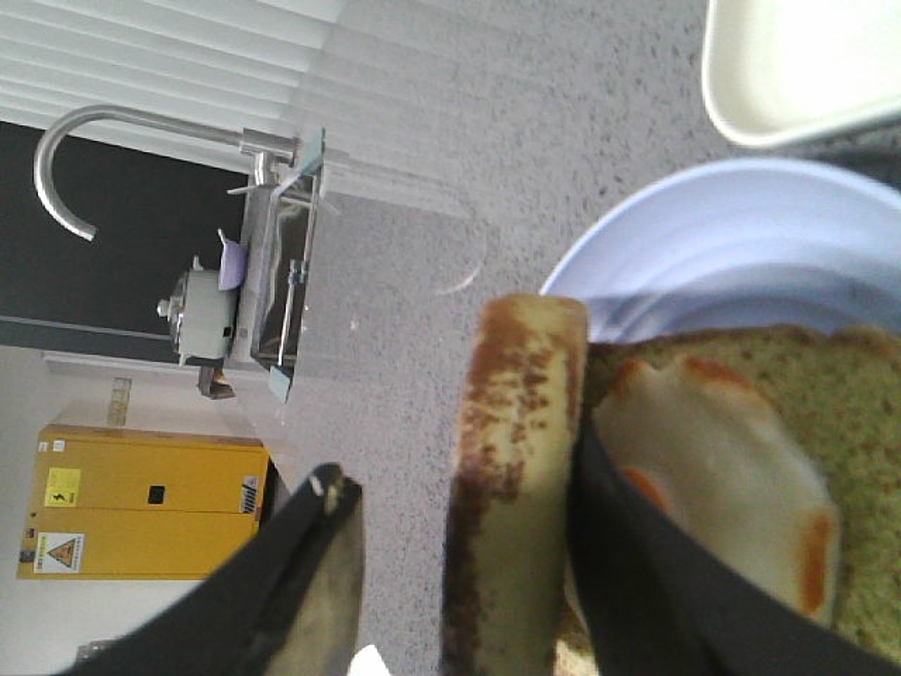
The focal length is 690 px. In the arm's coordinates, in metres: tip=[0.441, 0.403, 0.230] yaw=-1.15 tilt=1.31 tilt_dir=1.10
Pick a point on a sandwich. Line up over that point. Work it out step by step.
Sandwich: pixel (808, 400)
Where the gripper would land: (802, 540)
Gap right in the image ≈ 0.007 m
Gap up in the image ≈ 0.028 m
Image right, in the arm's axes = (cos(yaw), sin(yaw)) = (cos(-1.15), sin(-1.15)) = (0.408, -0.913)
Image up, in the arm's axes = (-sin(yaw), cos(yaw)) = (0.913, 0.408)
Move = gap right × image right + gap up × image up = 0.007 × (0.408, -0.913) + 0.028 × (0.913, 0.408) = (0.028, 0.005) m
Goal = tip + move = (0.441, 0.403) + (0.028, 0.005) = (0.469, 0.408) m
Length of the move = √(0.028² + 0.005²) = 0.028 m
Lined up before moving (within 0.02 m)? 0.028 ≥ 0.02, so no
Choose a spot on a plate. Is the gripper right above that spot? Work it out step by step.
Plate: pixel (755, 240)
Where the gripper would land: (802, 540)
Gap right in the image ≈ -0.006 m
Gap up in the image ≈ 0.082 m
Image right, in the arm's axes = (cos(yaw), sin(yaw)) = (cos(-1.15), sin(-1.15)) = (0.408, -0.913)
Image up, in the arm's axes = (-sin(yaw), cos(yaw)) = (0.913, 0.408)
Move = gap right × image right + gap up × image up = -0.006 × (0.408, -0.913) + 0.082 × (0.913, 0.408) = (0.072, 0.039) m
Goal = tip + move = (0.441, 0.403) + (0.072, 0.039) = (0.513, 0.442) m
Length of the move = √(0.072² + 0.039²) = 0.082 m
Lined up (within 0.02 m)? 0.082 ≥ 0.02, so no
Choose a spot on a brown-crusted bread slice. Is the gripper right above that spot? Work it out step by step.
Brown-crusted bread slice: pixel (834, 386)
Where the gripper would land: (802, 540)
Gap right in the image ≈ 0.013 m
Gap up in the image ≈ 0.029 m
Image right, in the arm's axes = (cos(yaw), sin(yaw)) = (cos(-1.15), sin(-1.15)) = (0.408, -0.913)
Image up, in the arm's axes = (-sin(yaw), cos(yaw)) = (0.913, 0.408)
Move = gap right × image right + gap up × image up = 0.013 × (0.408, -0.913) + 0.029 × (0.913, 0.408) = (0.032, 0.000) m
Goal = tip + move = (0.441, 0.403) + (0.032, 0.000) = (0.473, 0.403) m
Length of the move = √(0.032² + 0.000²) = 0.032 m
Lined up (within 0.02 m)? 0.032 ≥ 0.02, so no
